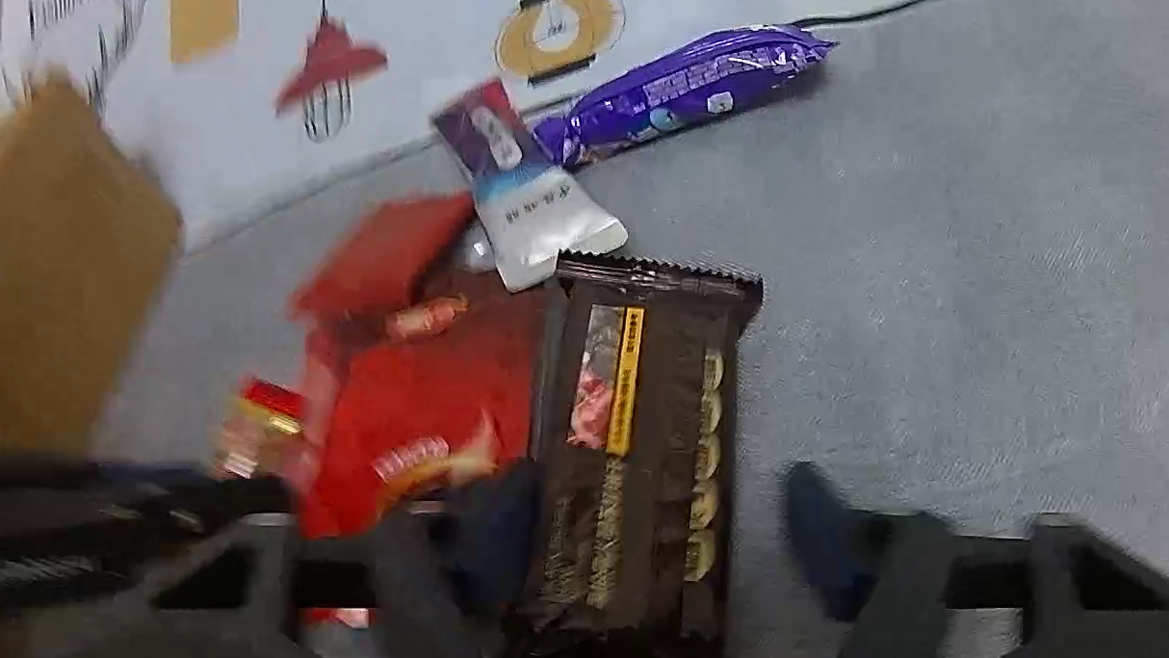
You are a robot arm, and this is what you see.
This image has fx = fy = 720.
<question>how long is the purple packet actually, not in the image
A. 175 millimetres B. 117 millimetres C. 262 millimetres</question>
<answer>B</answer>
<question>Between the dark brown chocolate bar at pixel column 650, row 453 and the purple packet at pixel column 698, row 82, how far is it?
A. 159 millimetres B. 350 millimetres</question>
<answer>A</answer>
